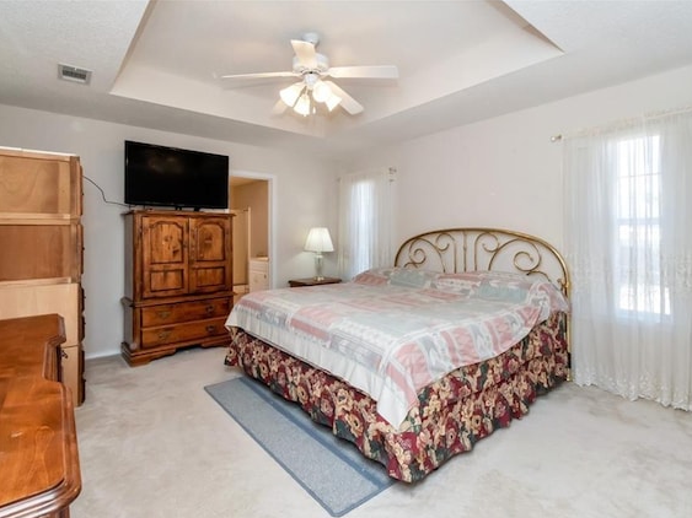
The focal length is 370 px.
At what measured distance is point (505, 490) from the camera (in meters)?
1.84

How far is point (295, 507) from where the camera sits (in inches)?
67.1

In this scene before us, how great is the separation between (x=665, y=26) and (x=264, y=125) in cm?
321

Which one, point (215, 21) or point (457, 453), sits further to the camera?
point (215, 21)

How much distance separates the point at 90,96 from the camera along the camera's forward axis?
3.03 meters

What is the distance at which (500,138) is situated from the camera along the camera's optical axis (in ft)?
12.1

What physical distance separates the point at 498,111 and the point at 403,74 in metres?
0.96

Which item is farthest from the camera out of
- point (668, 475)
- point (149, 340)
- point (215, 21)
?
point (149, 340)

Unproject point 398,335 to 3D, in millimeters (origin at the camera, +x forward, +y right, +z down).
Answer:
(1978, 275, 405)

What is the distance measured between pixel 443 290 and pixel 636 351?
58.3 inches

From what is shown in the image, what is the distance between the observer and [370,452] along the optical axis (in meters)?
1.97

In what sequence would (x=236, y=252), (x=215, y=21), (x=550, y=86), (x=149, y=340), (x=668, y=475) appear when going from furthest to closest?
(x=236, y=252), (x=149, y=340), (x=550, y=86), (x=215, y=21), (x=668, y=475)

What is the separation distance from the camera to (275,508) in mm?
1692

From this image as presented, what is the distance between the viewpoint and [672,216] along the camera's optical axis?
2.70 meters

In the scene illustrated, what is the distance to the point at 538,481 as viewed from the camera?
1.91 m

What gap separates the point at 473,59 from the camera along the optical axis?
2958 mm

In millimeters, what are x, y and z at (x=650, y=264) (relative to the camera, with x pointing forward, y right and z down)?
(2811, 2219, 39)

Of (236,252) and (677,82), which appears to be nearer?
(677,82)

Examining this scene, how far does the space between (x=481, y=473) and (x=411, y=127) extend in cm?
328

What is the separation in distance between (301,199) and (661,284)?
155 inches

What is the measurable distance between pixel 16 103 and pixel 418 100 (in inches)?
140

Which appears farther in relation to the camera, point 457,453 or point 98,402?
point 98,402

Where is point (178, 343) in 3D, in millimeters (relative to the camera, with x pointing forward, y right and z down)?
(3756, -1721, 862)
